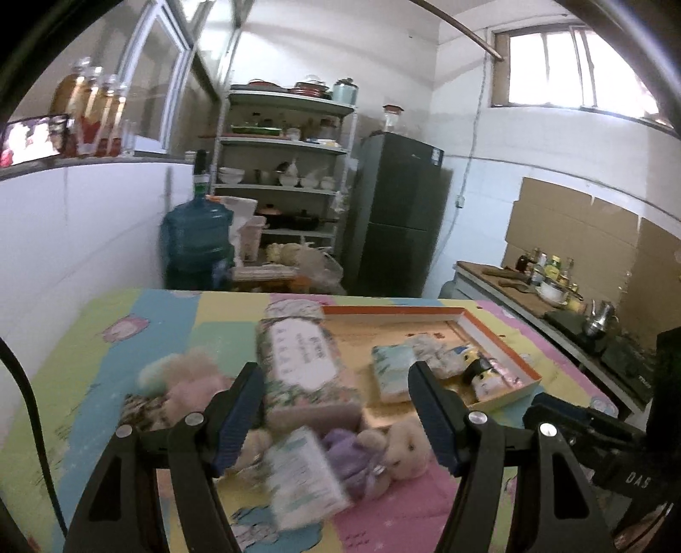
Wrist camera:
[INFO] dist the point at (522, 343) to the point at (308, 273) (metres): 0.869
[INFO] closest to lens, the point at (360, 92) or the point at (522, 343): point at (522, 343)
[INFO] measured depth of the point at (308, 273) (metres): 1.118
[INFO] the point at (308, 396) distance from lens (metres): 0.204
[INFO] the point at (233, 243) or the point at (198, 264) in front: point at (198, 264)
[INFO] measured distance the point at (308, 396) to the point at (360, 92) (metres): 2.582
